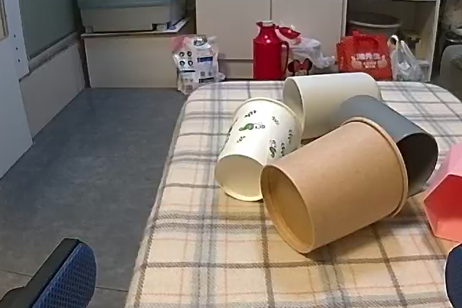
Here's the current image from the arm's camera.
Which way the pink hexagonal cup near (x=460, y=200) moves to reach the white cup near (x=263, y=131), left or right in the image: left.
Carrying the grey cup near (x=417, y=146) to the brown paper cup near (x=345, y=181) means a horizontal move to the left in the frame.
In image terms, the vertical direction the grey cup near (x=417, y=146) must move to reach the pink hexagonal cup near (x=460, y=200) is down.
